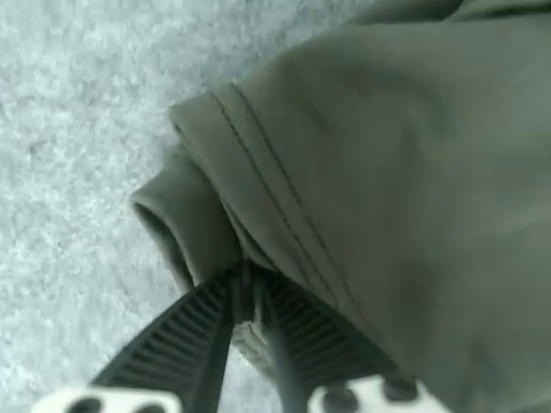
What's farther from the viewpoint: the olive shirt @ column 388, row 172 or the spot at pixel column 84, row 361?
spot at pixel column 84, row 361
